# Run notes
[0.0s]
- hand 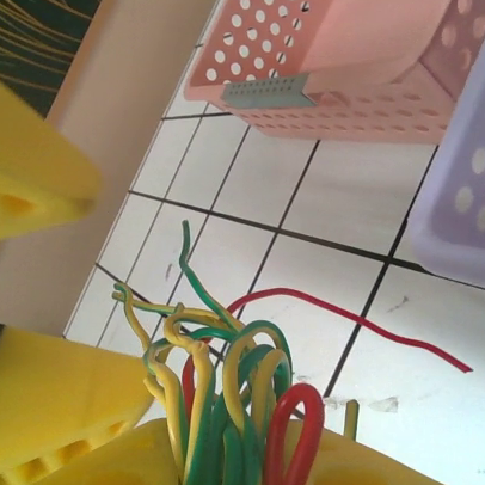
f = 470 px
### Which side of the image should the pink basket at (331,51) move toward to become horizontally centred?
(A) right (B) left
B

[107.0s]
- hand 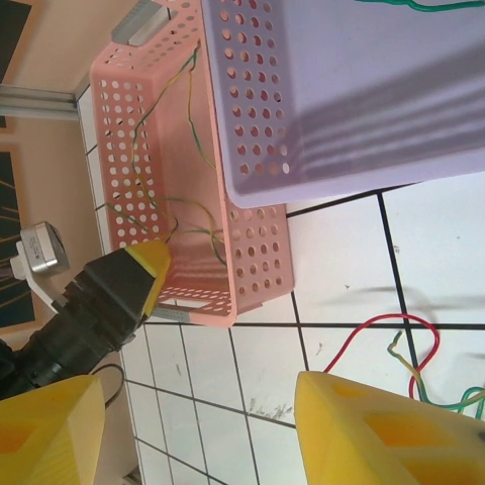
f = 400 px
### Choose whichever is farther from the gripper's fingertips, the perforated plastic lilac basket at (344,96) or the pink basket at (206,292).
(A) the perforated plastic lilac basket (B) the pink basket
B

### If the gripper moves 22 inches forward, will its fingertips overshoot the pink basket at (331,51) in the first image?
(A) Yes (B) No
A

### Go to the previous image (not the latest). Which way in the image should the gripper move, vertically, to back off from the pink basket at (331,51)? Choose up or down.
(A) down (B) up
A

